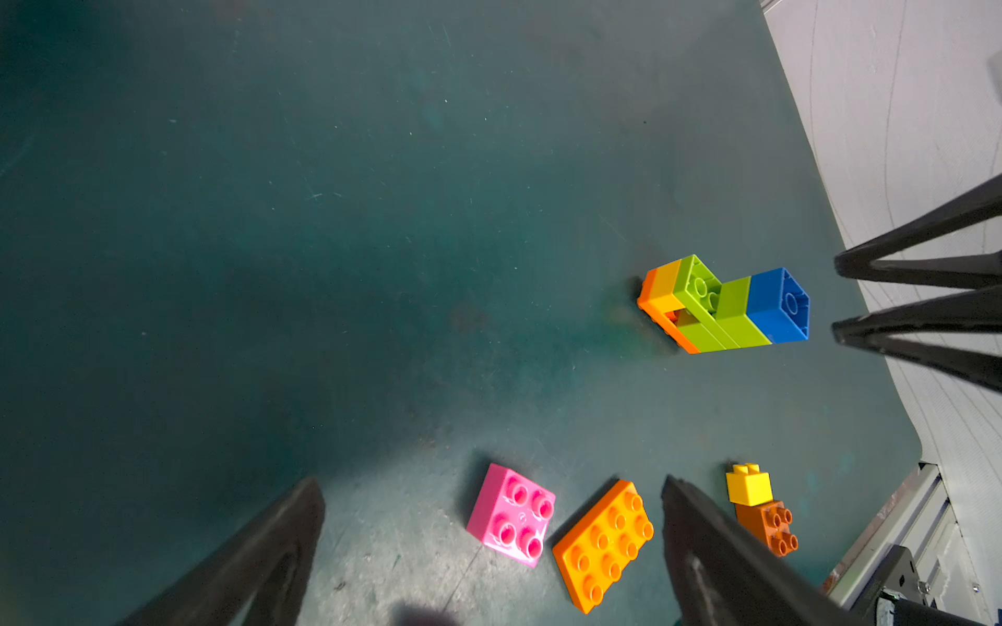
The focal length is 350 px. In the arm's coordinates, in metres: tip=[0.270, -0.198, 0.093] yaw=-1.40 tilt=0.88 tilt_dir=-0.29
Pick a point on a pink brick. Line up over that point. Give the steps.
Pink brick: pixel (512, 515)
Where the gripper would land: (414, 466)
Gap right in the image ≈ 0.043 m
Gap up in the image ≈ -0.021 m
Image right, in the arm's axes = (cos(yaw), sin(yaw)) = (cos(-1.40), sin(-1.40)) = (0.170, -0.985)
Image up, in the arm's axes = (-sin(yaw), cos(yaw)) = (0.985, 0.170)
Move = gap right · image right + gap up · image up = 0.043 · (0.170, -0.985) + (-0.021) · (0.985, 0.170) = (-0.013, -0.046) m
Target = tip + move = (0.270, -0.198) + (-0.013, -0.046) = (0.257, -0.244) m
Distance to move = √((-0.013)² + (-0.046)²) = 0.048 m
Lined up already (within 0.02 m)? 0.048 ≥ 0.02, so no
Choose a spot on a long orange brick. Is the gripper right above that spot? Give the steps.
Long orange brick: pixel (604, 543)
Where the gripper would land: (414, 466)
Gap right in the image ≈ 0.104 m
Gap up in the image ≈ -0.041 m
Image right, in the arm's axes = (cos(yaw), sin(yaw)) = (cos(-1.40), sin(-1.40)) = (0.170, -0.985)
Image up, in the arm's axes = (-sin(yaw), cos(yaw)) = (0.985, 0.170)
Move = gap right · image right + gap up · image up = 0.104 · (0.170, -0.985) + (-0.041) · (0.985, 0.170) = (-0.023, -0.109) m
Target = tip + move = (0.270, -0.198) + (-0.023, -0.109) = (0.247, -0.307) m
Distance to move = √((-0.023)² + (-0.109)²) = 0.111 m
Lined up (within 0.02 m)? 0.111 ≥ 0.02, so no
